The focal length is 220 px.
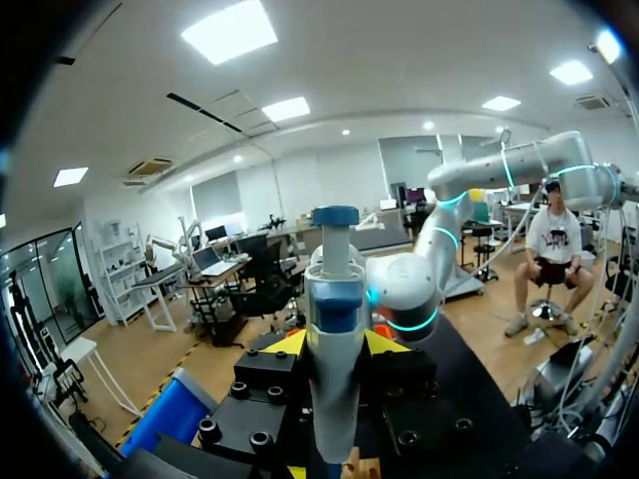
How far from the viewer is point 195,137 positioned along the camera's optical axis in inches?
106.62

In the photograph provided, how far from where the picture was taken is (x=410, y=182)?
16.453 ft

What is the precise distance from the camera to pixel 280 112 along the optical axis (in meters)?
2.710

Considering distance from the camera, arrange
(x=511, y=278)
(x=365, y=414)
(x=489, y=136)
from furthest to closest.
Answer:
(x=489, y=136) → (x=511, y=278) → (x=365, y=414)

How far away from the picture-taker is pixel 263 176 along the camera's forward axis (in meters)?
5.285

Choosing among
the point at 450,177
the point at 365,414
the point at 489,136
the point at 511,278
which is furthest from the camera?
the point at 489,136

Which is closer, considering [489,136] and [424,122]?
[424,122]

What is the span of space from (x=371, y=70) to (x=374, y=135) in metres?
2.743

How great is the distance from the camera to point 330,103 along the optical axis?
2.802m

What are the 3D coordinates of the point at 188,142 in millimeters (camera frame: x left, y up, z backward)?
(2108, 1565, -2785)

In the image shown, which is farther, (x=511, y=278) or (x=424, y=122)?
(x=424, y=122)

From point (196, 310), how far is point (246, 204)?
3.537 metres

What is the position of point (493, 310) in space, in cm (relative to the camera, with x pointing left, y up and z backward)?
(-164.5, -66.4, -150.2)

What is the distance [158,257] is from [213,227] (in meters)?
1.889

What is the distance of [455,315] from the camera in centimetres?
167.0

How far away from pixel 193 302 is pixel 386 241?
2517 mm

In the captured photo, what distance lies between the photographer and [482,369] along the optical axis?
0.355 meters

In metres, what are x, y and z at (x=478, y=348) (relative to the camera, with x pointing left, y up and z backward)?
(-1.189, -0.819, -1.169)

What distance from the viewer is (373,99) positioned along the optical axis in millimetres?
2754

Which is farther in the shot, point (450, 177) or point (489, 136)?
point (489, 136)

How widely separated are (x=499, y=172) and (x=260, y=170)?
550.3 centimetres

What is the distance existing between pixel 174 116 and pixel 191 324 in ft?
8.883

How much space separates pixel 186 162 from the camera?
3.677m
